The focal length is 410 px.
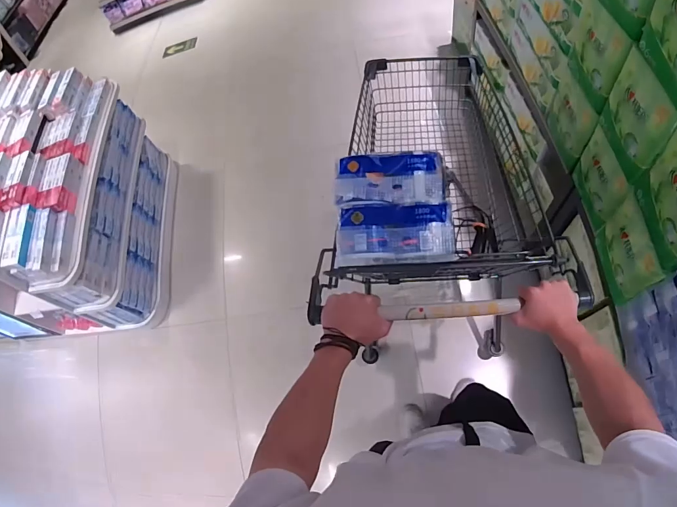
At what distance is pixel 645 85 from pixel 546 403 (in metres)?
1.32

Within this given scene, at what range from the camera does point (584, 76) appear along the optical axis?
815 millimetres

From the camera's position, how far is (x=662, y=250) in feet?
2.09

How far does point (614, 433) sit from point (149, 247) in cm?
182.8

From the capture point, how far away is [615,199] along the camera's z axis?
0.80 metres

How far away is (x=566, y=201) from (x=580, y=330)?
69.0 cm

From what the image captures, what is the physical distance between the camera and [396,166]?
0.75 m

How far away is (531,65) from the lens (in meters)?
1.10

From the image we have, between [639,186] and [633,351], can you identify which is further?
[633,351]

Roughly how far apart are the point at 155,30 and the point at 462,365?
326.1cm

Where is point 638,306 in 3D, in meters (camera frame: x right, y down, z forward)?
(0.713, 0.139, 0.771)

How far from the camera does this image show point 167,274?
1.86 metres

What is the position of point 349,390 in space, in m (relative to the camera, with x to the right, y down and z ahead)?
(0.036, 0.582, 1.651)

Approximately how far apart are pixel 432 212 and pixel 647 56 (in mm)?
544

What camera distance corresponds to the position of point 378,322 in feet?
2.17

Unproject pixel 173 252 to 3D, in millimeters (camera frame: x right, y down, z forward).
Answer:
(-836, 0, 1931)

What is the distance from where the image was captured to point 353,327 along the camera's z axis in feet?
2.14

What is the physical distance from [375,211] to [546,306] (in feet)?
1.13

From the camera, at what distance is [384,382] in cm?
155.5
